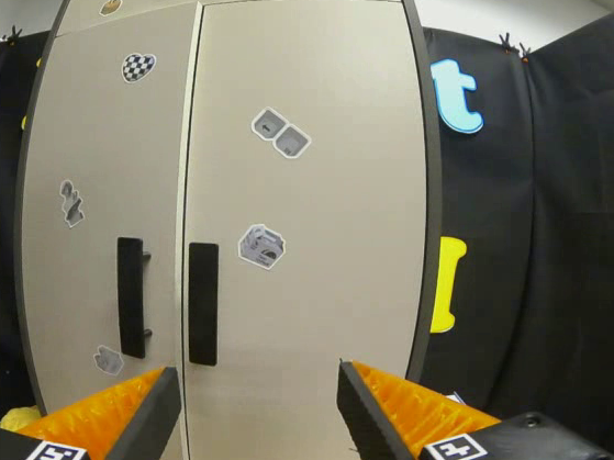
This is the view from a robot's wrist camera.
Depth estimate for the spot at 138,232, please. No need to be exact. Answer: The depth of the spot at 138,232 is 13 in.
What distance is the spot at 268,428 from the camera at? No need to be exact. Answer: The spot at 268,428 sits 13 in from the camera.
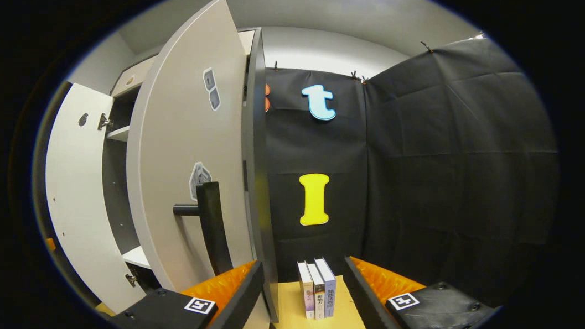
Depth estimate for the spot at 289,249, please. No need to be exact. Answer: The depth of the spot at 289,249 is 36 in.
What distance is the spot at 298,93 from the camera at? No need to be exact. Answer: The spot at 298,93 sits 39 in from the camera.
